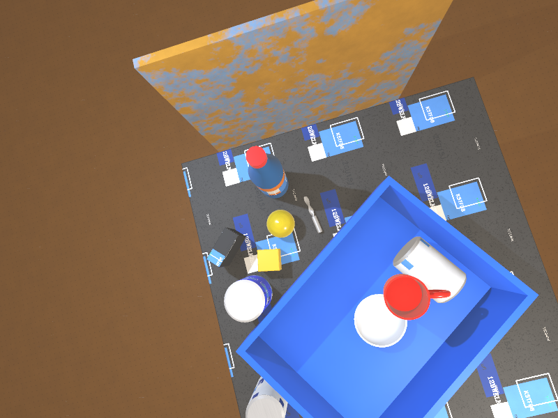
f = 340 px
**Question:** the camera and point (551, 8) less than 1 m apart?
**Answer:** No

**Question:** If you measured from the camera, would the bowl near (378, 322) or point (520, 120) be closer?
**Answer:** bowl near (378, 322)

**Question:** Between point (118, 210) and the bottle near (266, 173), what's closest to the camera?
**Answer:** bottle near (266, 173)

**Question:** Estimate how far from the lens the can near (430, 267) is. [m]
**Answer:** 0.61

**Question:** Quick one: depth of point (74, 226)? [m]
**Answer:** 1.60

**Question:** Which is closer to where the photo was taken from, point (428, 224) or point (27, 89)?
**Answer:** point (428, 224)

